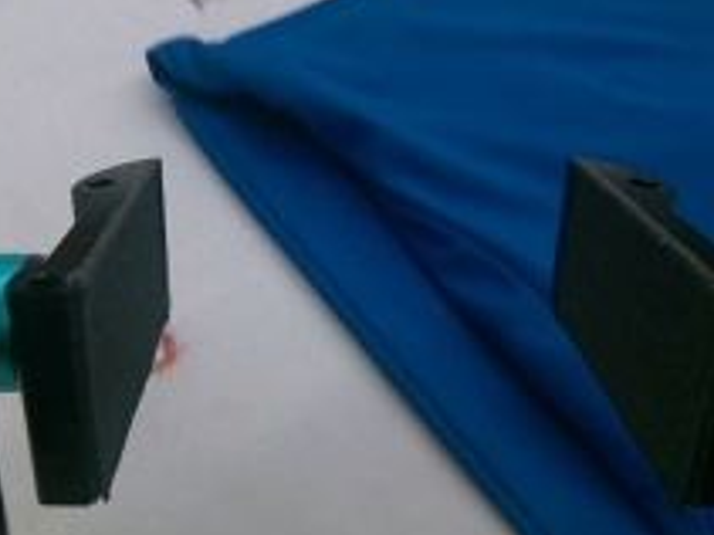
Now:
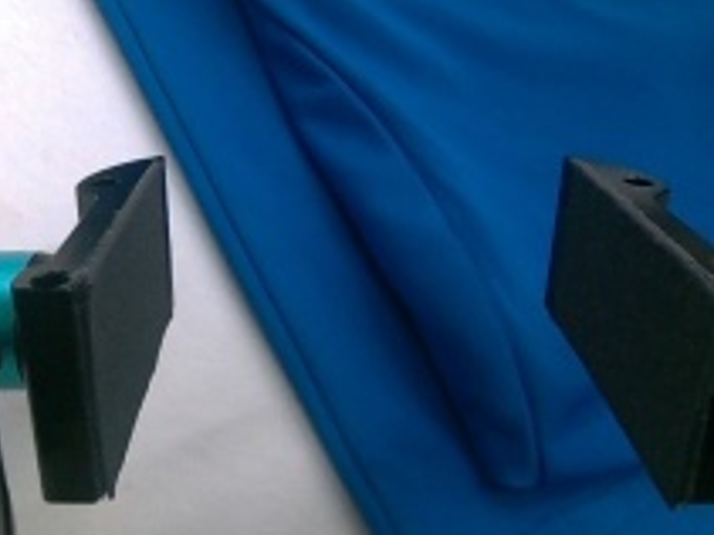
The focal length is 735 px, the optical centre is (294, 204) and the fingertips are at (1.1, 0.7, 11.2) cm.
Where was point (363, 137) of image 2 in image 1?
[493, 279]
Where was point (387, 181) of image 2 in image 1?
[521, 313]
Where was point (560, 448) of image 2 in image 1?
out of view
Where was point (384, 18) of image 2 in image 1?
[484, 173]
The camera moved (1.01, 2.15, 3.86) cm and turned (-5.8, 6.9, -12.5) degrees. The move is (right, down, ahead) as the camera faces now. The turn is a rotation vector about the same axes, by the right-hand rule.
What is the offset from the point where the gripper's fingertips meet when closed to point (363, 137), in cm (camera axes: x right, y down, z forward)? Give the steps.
In image 1: (493, 279)
Lens distortion: small
Without the rotation = (493, 279) rotated by (5.8, -6.9, 12.5) degrees = (388, 234)
Parallax in y = 234 - 137 = 97 px
Pixels from centre = 234 - 204 = 30 px
Depth = (focal length × move down - pixels from centre × move ahead) / parallax = (735 × 2.15 - 30 × 3.86) / 97 = (1580.25 - 115.8) / 97 = 1464.45 / 97 = 15.1 cm
Right of the camera = (x - centre x) × depth / focal length = (363 - 294) × 15.1 / 735 = 1.4 cm
Down from the camera = (y - centre y) × depth / focal length = (137 - 204) × 15.1 / 735 = -1.4 cm
From the fingertips = (right, down, depth) - fingertips = (1.4, -1.4, 15.1) - (1.1, 0.7, 11.2) = (0.3, -2.1, 3.9) cm
Between the fingers? no
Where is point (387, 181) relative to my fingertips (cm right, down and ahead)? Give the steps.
In image 1: (521, 313)
Lens distortion: small
Without the rotation = (521, 313) rotated by (5.8, -6.9, 12.5) degrees = (406, 272)
Parallax in y = 272 - 181 = 91 px
Pixels from centre = 272 - 204 = 68 px
Depth = (focal length × move down - pixels from centre × move ahead) / parallax = (735 × 2.15 - 68 × 3.86) / 91 = (1580.25 - 262.48) / 91 = 1317.77 / 91 = 14.5 cm
Right of the camera = (x - centre x) × depth / focal length = (387 - 294) × 14.5 / 735 = 1.8 cm
Down from the camera = (y - centre y) × depth / focal length = (181 - 204) × 14.5 / 735 = -0.5 cm
From the fingertips = (right, down, depth) - fingertips = (1.8, -0.5, 14.5) - (1.1, 0.7, 11.2) = (0.7, -1.2, 3.3) cm
Between the fingers? no
